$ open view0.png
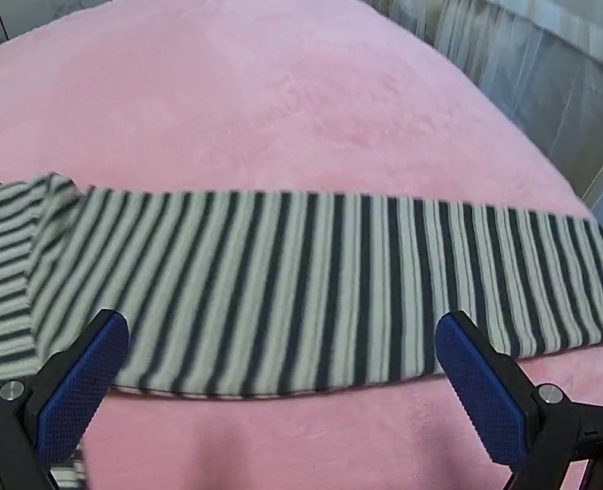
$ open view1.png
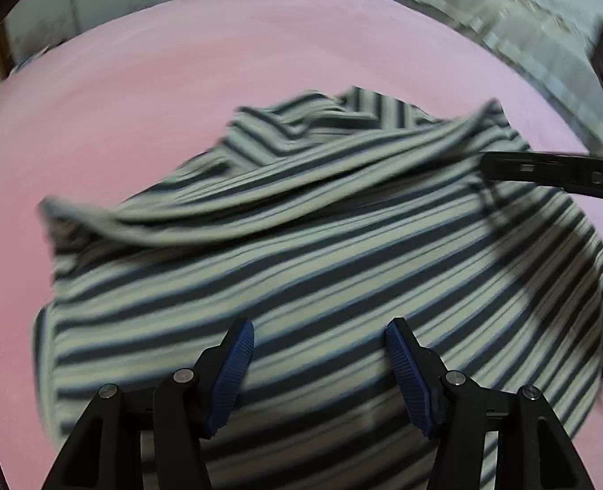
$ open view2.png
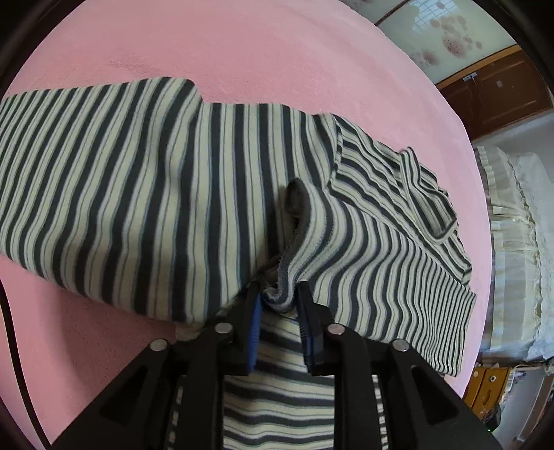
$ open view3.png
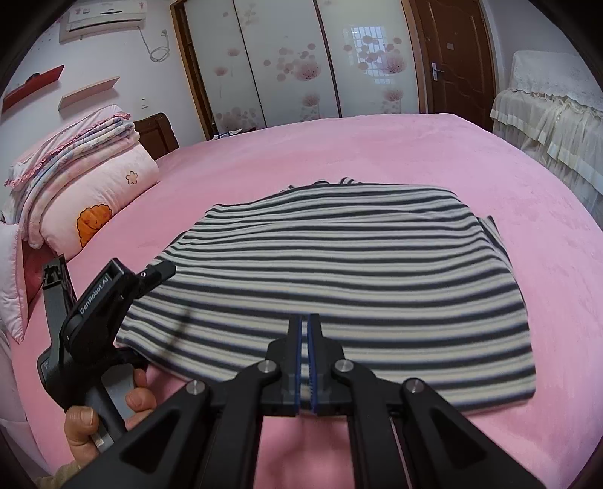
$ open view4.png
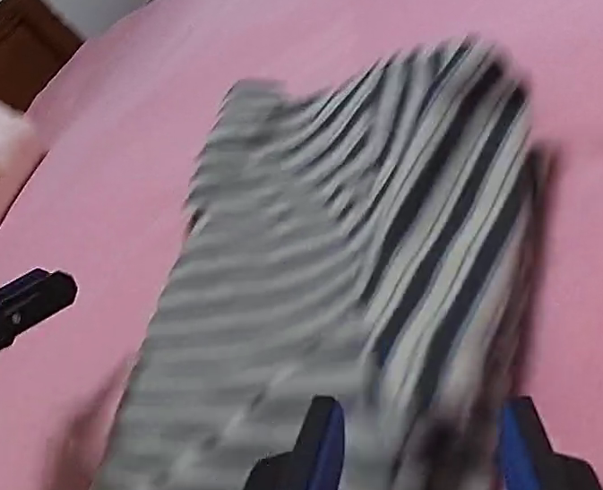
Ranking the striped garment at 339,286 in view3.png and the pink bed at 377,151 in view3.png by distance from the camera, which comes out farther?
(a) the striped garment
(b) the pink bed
b

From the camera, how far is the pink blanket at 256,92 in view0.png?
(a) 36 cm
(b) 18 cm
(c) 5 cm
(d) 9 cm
a

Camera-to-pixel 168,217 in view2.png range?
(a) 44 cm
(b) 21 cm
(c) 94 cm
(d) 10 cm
d

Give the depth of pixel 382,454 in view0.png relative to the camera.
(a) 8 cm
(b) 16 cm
b

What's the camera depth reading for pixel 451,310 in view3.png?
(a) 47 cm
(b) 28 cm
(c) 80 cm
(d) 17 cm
d

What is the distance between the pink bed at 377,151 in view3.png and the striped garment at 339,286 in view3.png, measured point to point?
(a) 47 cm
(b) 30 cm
a

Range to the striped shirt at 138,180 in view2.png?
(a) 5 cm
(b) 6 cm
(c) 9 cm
c

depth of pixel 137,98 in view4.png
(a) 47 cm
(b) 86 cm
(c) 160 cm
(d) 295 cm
b

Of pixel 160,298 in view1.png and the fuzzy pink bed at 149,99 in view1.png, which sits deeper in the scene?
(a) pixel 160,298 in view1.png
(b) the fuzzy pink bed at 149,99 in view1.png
b

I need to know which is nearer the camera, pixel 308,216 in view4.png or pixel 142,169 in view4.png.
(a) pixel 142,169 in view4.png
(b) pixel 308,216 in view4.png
b

